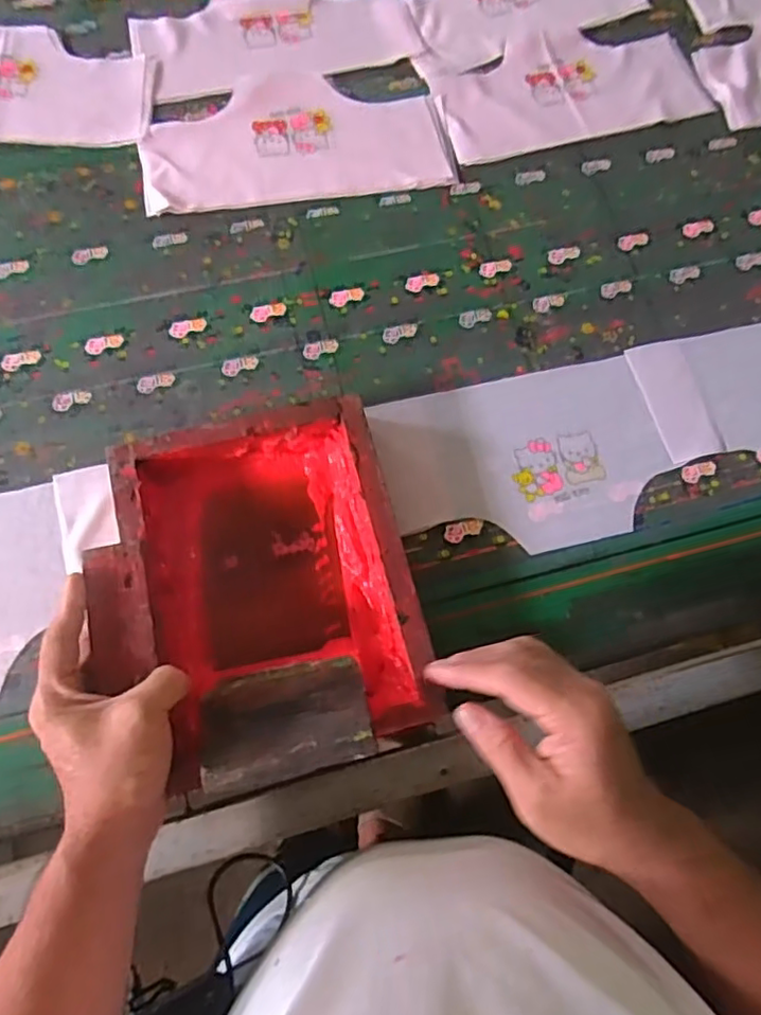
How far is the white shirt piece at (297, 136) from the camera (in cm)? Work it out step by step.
Edge pixels: (139, 155), (441, 124)
Actual size ~ 31.8 cm
Size in the image = sqrt((441 - 139)**2 + (155 - 124)**2) = 304 px
Focal length ~ 640 px
Depth = focal length * actual size / size in the image = 640 * 31.8 / 304 = 66.9 cm
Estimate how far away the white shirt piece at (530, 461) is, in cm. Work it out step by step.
Edge pixels: (381, 470), (690, 406)
Actual size ~ 28.2 cm
Size in the image = sqrt((690 - 381)**2 + (470 - 406)**2) = 316 px
Depth = focal length * actual size / size in the image = 640 * 28.2 / 316 = 57.1 cm
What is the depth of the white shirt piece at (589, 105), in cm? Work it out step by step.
Edge pixels: (437, 113), (685, 57)
Actual size ~ 28.5 cm
Size in the image = sqrt((685 - 437)**2 + (113 - 57)**2) = 254 px
Depth = focal length * actual size / size in the image = 640 * 28.5 / 254 = 71.8 cm
